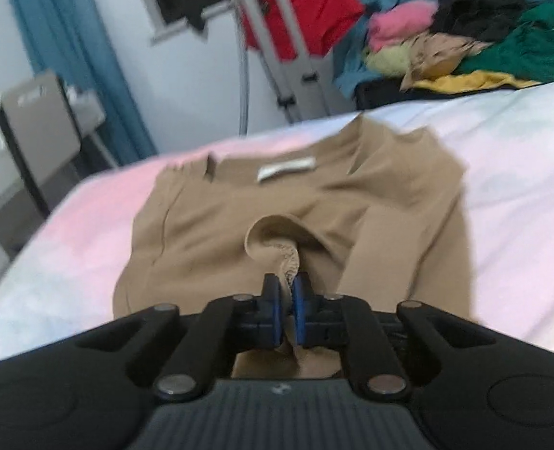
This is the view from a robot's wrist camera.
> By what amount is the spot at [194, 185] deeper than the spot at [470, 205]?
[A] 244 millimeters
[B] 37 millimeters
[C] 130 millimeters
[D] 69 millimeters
B
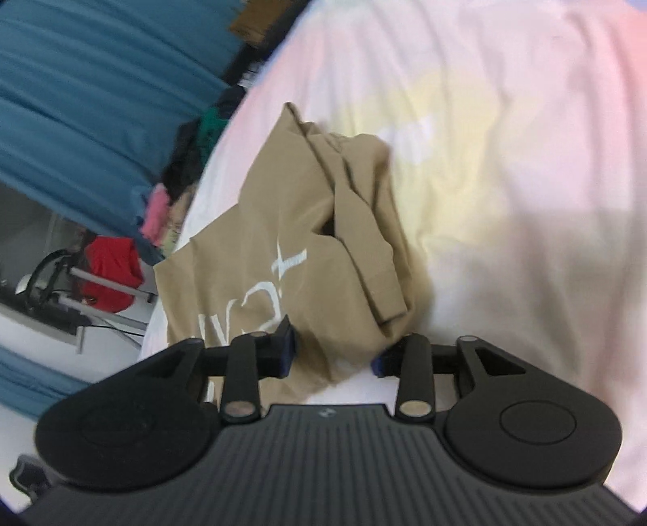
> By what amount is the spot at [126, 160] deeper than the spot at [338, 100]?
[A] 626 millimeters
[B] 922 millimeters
B
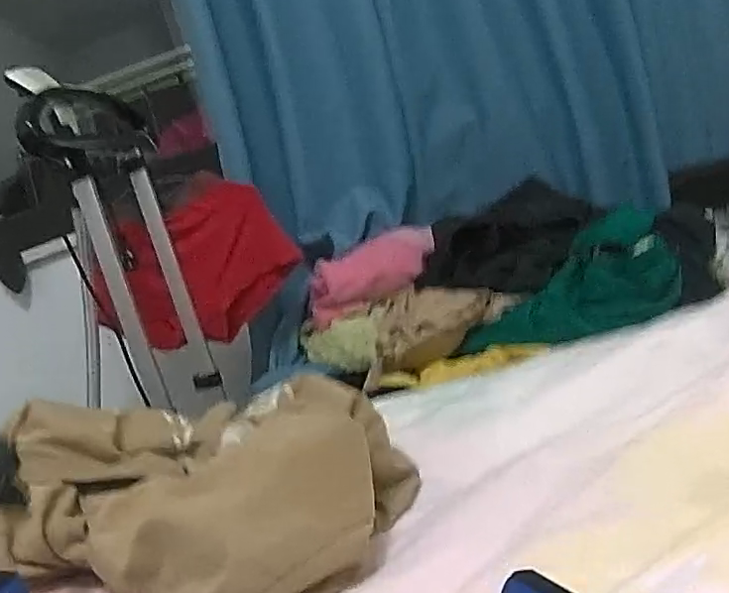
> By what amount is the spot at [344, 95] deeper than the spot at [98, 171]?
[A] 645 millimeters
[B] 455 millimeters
B
